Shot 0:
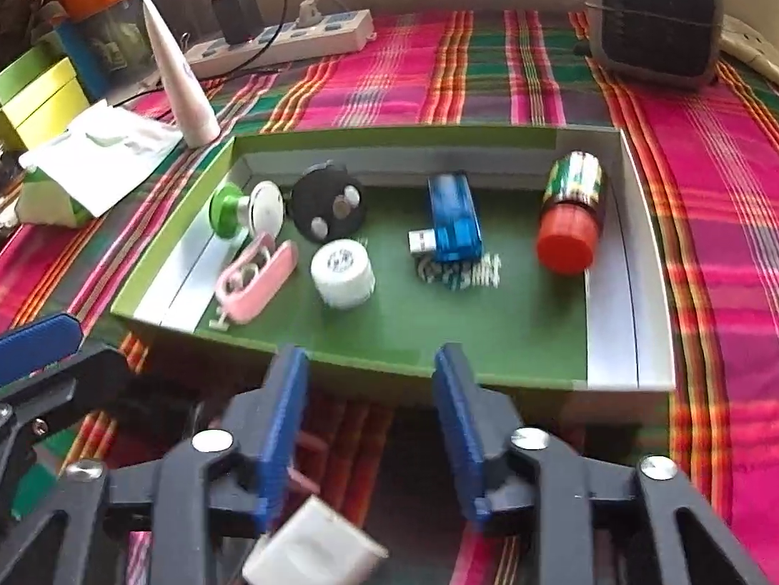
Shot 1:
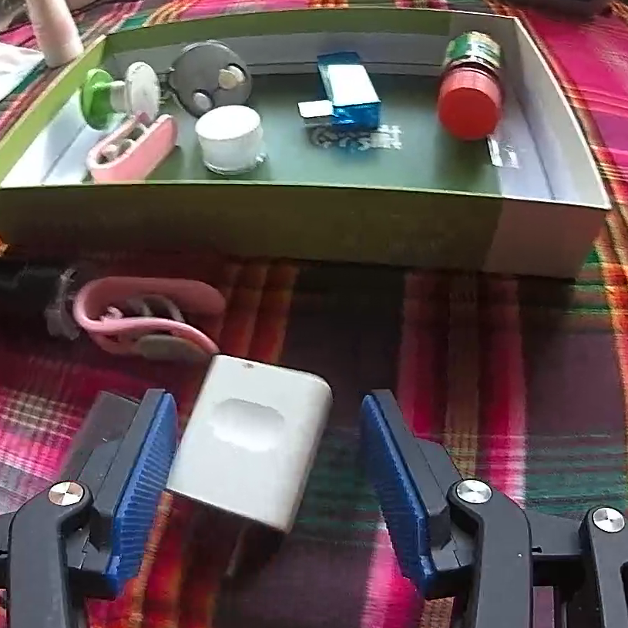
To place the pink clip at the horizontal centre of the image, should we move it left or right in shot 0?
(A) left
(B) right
(B)

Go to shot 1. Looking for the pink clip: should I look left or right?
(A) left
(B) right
(A)

